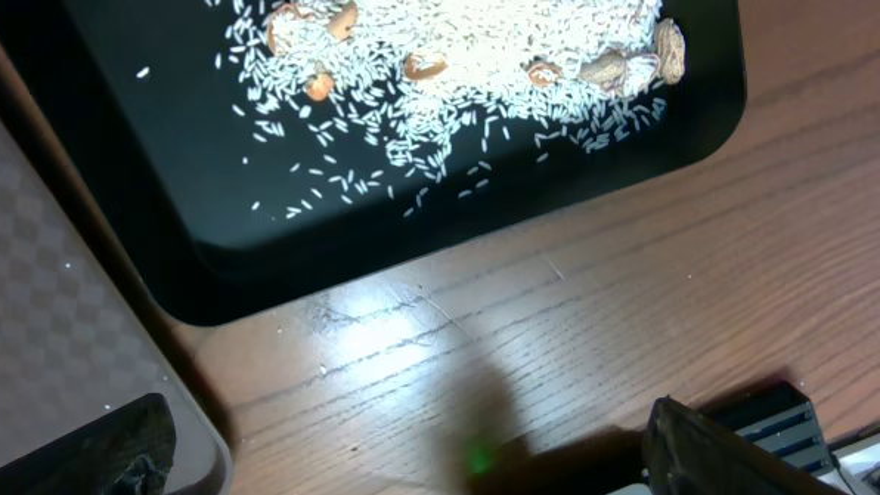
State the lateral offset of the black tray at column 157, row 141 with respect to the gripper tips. 0.121 metres left
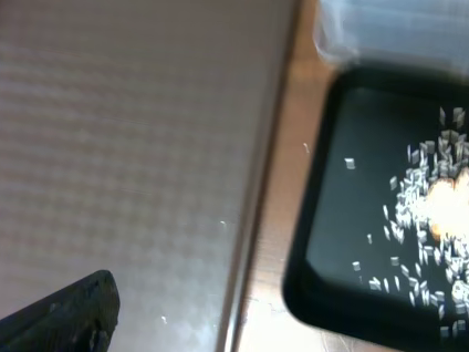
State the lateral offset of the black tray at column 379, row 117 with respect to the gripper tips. 0.069 metres right
